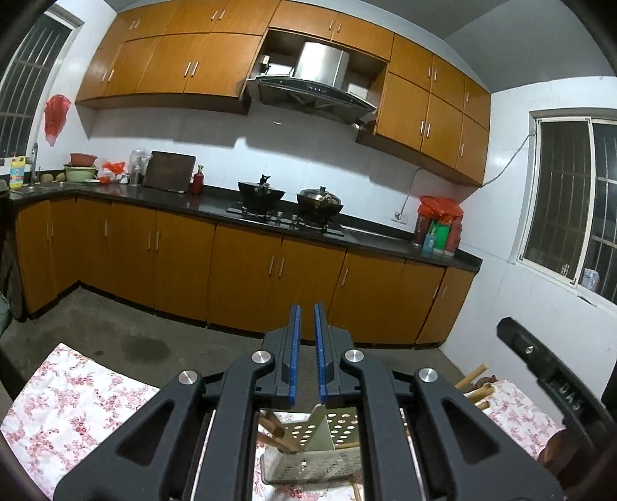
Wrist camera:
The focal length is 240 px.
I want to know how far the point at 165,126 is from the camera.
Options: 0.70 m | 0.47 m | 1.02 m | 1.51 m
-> 1.51 m
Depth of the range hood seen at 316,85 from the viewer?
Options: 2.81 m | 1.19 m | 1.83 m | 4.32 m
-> 1.19 m
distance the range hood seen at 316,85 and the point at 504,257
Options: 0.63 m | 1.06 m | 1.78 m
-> 1.78 m
